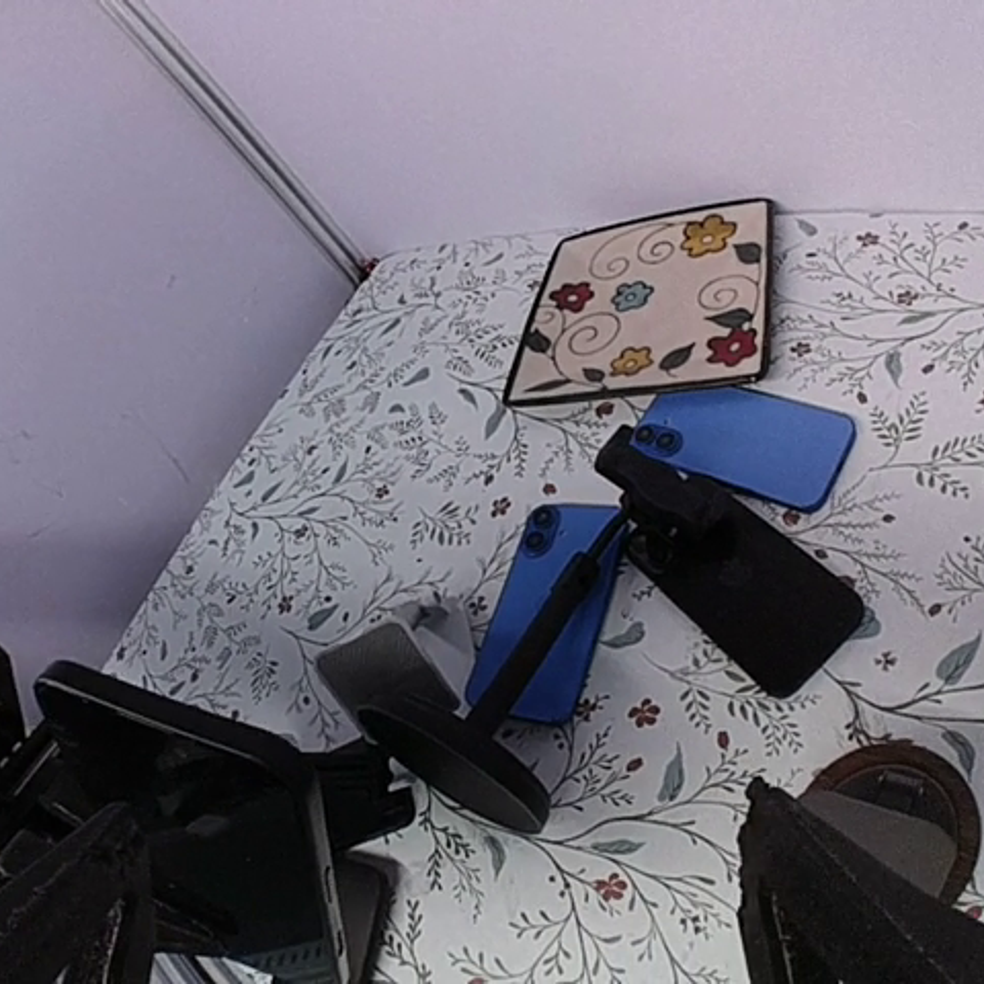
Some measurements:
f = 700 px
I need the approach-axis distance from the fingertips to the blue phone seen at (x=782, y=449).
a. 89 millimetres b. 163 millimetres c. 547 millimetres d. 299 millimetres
d
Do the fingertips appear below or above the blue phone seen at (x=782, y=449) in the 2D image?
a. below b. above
a
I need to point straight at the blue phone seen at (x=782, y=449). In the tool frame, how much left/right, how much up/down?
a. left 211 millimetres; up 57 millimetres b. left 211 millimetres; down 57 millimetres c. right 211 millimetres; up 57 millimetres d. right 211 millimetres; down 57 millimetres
d
